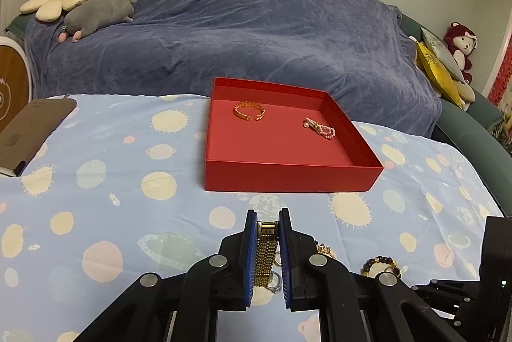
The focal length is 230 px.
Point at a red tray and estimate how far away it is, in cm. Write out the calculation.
Location: (271, 154)
Edges: (207, 133), (363, 139)
Apparent size = √((363 − 207)² + (139 − 133)²) = 156 px
Real size ≈ 25.3 cm
Distance from the camera = focal length × real size ÷ apparent size = 230 × 25.3 ÷ 156 = 37.3 cm
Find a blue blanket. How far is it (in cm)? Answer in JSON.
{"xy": [210, 15], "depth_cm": 95.4}
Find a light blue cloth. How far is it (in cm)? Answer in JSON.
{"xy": [91, 208], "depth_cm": 19.4}
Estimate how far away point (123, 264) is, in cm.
16.6
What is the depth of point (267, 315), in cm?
16.9
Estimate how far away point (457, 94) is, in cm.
114.0
